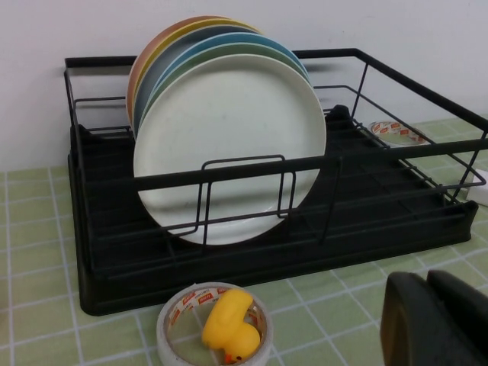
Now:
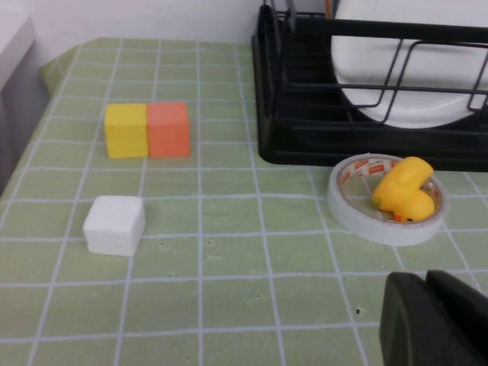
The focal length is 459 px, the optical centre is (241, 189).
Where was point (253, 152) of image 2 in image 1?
[75, 306]
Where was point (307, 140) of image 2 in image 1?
[130, 285]
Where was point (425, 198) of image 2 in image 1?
[249, 330]
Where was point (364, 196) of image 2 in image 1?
[195, 334]
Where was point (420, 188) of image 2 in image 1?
[244, 319]
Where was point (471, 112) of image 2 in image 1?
[282, 219]
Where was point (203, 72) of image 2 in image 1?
[14, 210]
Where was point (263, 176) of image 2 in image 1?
[87, 336]
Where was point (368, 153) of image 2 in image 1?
[194, 284]
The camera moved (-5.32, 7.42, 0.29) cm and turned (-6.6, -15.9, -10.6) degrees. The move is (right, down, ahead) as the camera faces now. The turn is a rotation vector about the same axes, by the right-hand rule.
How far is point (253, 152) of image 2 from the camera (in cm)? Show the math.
Match in image 1: (75, 306)
Lens distortion: small
Corrected for the turn = (75, 306) rotated by (6.6, 15.9, 10.6) degrees = (198, 227)
Shift in y = 227 - 152 = 75 px
Pixels from centre = 227 - 189 = 38 px
Depth = (focal length × move down - pixels from centre × move ahead) / shift = (459 × 7.42 - 38 × 0.29) / 75 = (3405.78 - 11.02) / 75 = 3394.76 / 75 = 45.3 cm
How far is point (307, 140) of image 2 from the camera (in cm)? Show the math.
Match in image 1: (130, 285)
Lens distortion: small
Corrected for the turn = (130, 285) rotated by (6.6, 15.9, 10.6) degrees = (249, 219)
Shift in y = 219 - 140 = 79 px
Pixels from centre = 219 - 189 = 30 px
Depth = (focal length × move down - pixels from centre × move ahead) / shift = (459 × 7.42 - 30 × 0.29) / 79 = (3405.78 - 8.7) / 79 = 3397.08 / 79 = 43.0 cm
